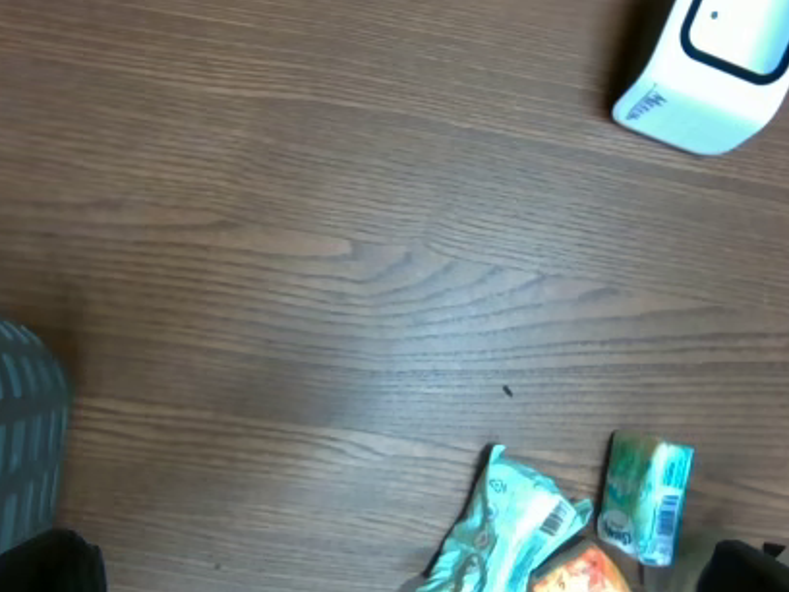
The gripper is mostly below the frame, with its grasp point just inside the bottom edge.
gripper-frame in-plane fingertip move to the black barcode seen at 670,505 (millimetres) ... 169 to the right, 186 down
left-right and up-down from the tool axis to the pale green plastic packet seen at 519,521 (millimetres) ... 78 to the right, 201 down
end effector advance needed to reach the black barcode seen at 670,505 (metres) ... 0.233
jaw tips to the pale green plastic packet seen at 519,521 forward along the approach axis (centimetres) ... 23.6
